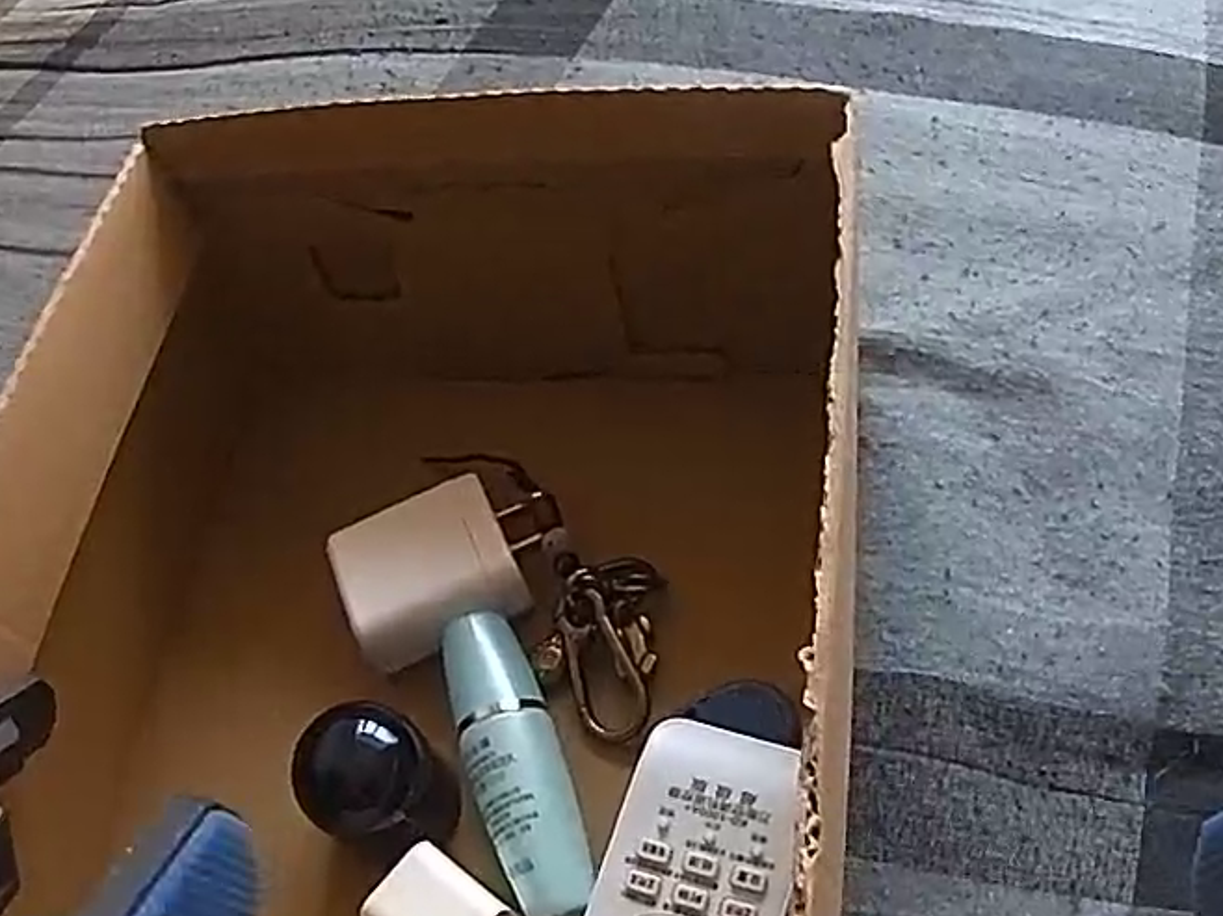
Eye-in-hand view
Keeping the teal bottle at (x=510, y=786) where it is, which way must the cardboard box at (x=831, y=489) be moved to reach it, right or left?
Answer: left
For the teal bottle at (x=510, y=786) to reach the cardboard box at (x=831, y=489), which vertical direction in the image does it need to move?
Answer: up
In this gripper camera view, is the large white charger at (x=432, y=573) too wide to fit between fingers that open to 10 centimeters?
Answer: Nope
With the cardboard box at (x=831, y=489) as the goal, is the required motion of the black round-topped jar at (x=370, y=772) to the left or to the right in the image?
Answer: right
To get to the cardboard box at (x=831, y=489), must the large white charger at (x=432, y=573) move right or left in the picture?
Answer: right
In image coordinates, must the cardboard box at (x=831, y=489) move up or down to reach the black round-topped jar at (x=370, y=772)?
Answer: down
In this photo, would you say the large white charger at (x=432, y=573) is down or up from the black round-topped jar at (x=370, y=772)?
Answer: up
